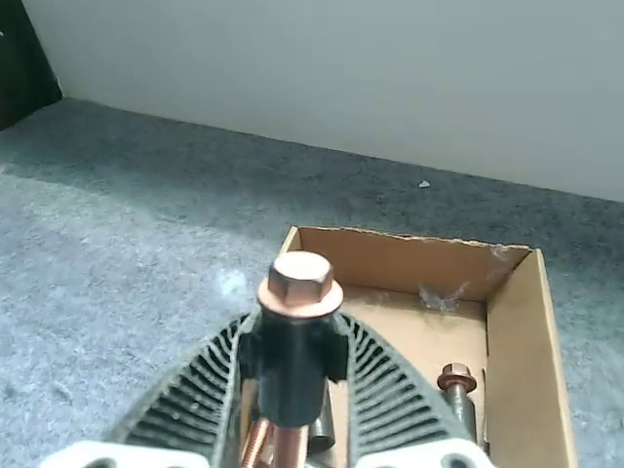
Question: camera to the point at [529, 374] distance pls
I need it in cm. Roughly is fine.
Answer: The camera is 21 cm from the point at [529, 374].

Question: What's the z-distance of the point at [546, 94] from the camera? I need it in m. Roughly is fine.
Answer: That's 0.34 m.

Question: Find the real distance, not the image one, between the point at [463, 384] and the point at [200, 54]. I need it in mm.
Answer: ~419 mm

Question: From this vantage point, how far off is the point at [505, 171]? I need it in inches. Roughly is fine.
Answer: Maybe 16 in.

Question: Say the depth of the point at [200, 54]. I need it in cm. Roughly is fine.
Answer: Approximately 47 cm.

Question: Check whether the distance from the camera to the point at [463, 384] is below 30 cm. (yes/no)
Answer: yes

